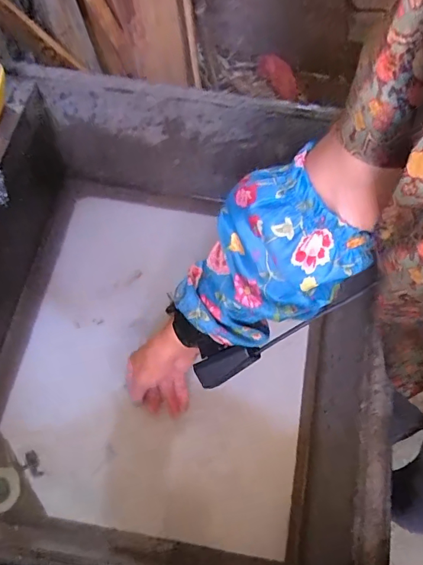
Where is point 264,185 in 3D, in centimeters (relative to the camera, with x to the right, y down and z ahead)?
(4.1, -6.7, 36.2)

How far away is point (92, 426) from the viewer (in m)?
0.539

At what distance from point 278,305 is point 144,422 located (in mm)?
266

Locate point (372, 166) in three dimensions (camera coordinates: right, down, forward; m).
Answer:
(0.097, -0.063, 0.287)

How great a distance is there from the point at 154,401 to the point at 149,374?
0.078 m

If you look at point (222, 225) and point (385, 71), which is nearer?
point (385, 71)

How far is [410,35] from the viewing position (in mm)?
238

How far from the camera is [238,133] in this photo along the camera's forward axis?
0.650 metres

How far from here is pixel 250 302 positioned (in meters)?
0.381

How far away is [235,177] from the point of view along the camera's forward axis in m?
0.696

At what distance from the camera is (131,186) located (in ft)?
2.447

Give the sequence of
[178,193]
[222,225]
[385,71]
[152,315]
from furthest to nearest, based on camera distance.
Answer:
[178,193] → [152,315] → [222,225] → [385,71]

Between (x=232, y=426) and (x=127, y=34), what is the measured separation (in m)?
0.810

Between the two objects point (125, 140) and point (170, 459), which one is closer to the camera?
point (170, 459)

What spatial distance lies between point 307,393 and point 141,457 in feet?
0.761

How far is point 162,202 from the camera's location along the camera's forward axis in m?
0.745

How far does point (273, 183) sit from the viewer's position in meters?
0.362

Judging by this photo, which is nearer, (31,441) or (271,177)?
(271,177)

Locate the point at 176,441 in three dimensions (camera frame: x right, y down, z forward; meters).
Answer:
(-0.047, 0.213, 0.529)

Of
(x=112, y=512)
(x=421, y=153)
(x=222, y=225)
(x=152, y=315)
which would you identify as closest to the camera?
(x=421, y=153)

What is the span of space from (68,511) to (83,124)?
0.538m

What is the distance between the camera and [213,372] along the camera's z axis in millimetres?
450

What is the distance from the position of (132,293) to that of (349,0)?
1.872m
